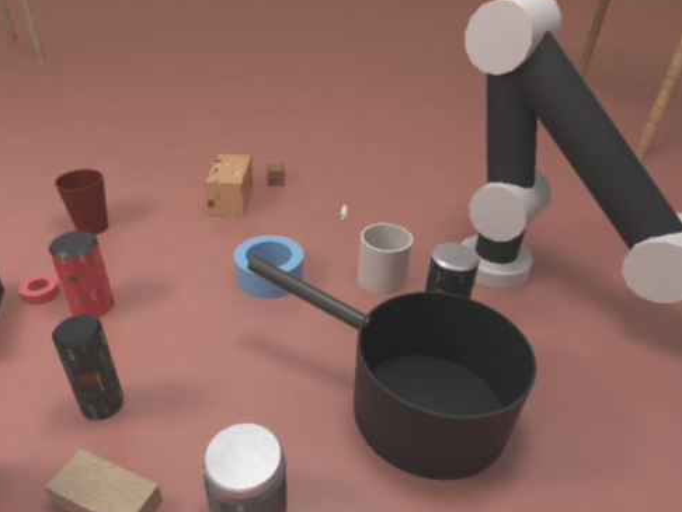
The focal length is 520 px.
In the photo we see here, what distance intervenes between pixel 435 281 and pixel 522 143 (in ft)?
0.778

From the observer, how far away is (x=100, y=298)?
760 mm

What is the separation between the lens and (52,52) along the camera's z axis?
1941 mm

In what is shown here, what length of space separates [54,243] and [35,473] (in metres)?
0.313

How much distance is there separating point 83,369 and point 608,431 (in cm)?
63.2

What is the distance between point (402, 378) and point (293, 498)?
0.222 m

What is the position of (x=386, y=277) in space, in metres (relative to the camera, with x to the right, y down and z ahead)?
(0.071, 0.034, 0.836)

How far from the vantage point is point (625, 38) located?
237.4cm

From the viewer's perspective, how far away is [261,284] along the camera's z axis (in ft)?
2.676

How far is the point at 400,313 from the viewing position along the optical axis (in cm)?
69.0

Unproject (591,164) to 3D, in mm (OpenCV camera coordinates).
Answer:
(333, -121, 726)

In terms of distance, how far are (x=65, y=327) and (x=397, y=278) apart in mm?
488

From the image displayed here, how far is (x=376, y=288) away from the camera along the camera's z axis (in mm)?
851

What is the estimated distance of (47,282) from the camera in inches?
32.24

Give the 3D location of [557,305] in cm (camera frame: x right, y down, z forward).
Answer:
(34.5, 8.0, 85.7)

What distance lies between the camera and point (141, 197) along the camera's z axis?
108.2 cm

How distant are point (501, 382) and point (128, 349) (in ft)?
1.673

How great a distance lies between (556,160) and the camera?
1312mm
